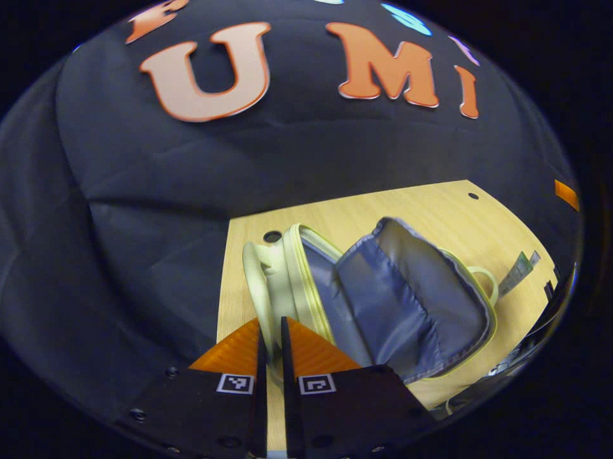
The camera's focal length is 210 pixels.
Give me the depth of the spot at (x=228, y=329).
30.0cm
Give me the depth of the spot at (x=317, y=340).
10.4cm
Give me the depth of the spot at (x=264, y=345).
9.6cm
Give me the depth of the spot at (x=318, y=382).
6.0cm
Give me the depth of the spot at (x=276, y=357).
9.9cm
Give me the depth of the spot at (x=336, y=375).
6.1cm
